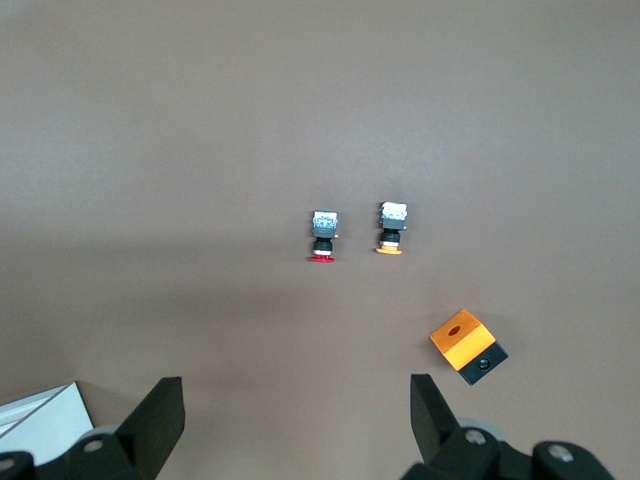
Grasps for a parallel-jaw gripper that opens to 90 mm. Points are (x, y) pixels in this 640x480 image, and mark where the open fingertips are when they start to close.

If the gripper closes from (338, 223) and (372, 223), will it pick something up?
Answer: No

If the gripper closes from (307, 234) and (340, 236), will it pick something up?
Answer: Yes

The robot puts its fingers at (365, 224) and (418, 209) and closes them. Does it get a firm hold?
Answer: Yes

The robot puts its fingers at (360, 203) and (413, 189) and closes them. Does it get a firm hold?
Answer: No

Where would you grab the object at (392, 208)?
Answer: [[372, 225], [407, 228]]

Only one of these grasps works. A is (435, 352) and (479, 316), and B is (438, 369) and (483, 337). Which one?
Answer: A

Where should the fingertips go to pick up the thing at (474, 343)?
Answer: [[446, 366], [493, 328]]

